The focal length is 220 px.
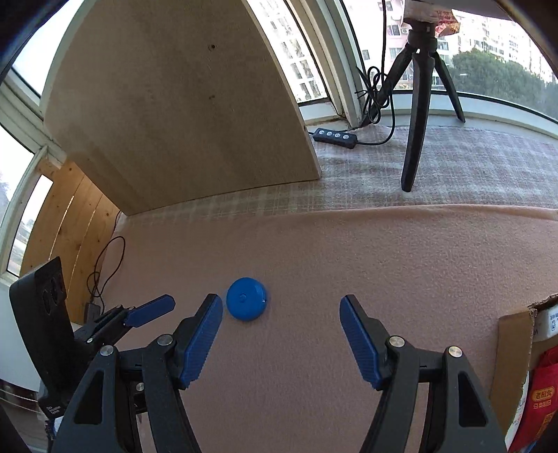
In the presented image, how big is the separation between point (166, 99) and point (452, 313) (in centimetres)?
39.6

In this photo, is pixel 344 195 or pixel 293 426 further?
pixel 344 195

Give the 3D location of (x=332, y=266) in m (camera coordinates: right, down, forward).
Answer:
(0.055, 0.025, 0.220)

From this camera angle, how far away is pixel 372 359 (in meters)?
0.07

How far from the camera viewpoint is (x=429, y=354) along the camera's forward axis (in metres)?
0.07

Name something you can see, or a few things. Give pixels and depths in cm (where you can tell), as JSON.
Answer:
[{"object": "small tripod", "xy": [417, 105], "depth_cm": 15.1}, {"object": "cardboard box", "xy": [513, 348]}, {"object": "black inline switch", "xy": [335, 135], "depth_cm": 28.0}, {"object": "wide window", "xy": [506, 52]}]

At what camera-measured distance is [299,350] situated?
19.8 cm

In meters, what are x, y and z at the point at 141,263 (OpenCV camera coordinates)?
(-0.289, 0.044, 0.380)

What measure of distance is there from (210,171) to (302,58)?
22.8 cm

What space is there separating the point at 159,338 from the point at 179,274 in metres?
0.27

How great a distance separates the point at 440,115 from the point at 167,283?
1.738 feet

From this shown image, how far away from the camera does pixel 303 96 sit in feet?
1.00

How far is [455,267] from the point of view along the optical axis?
16.1 cm

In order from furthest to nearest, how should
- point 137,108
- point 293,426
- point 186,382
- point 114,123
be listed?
point 114,123 > point 137,108 > point 293,426 > point 186,382

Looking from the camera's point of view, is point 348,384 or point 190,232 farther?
point 190,232

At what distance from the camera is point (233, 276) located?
268mm

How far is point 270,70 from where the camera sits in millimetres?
160

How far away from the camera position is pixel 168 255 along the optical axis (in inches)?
13.63
